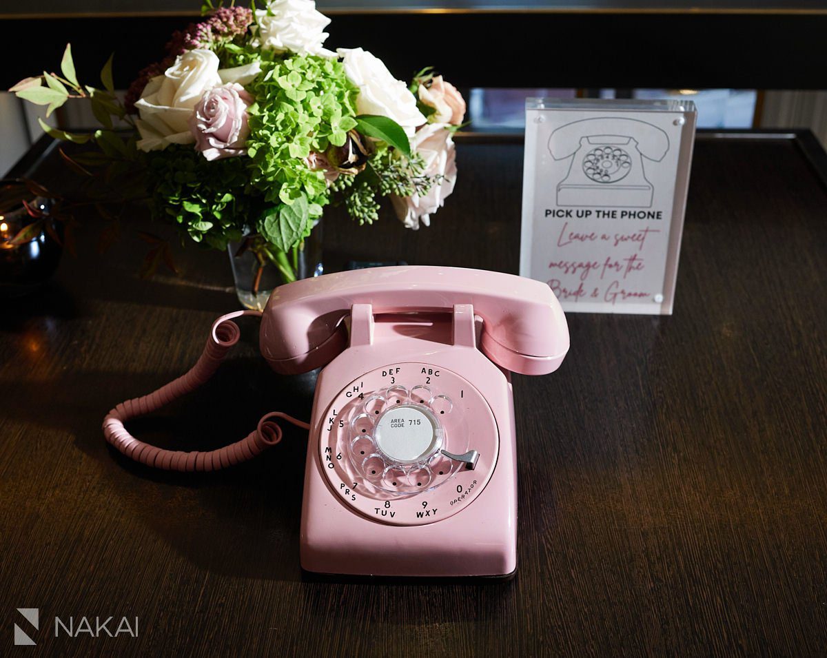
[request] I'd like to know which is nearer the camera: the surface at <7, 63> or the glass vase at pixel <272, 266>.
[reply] glass vase at pixel <272, 266>
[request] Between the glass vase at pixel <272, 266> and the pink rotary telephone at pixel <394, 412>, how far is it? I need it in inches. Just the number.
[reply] 10.5
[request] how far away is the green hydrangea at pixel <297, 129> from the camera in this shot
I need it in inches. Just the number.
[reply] 40.1
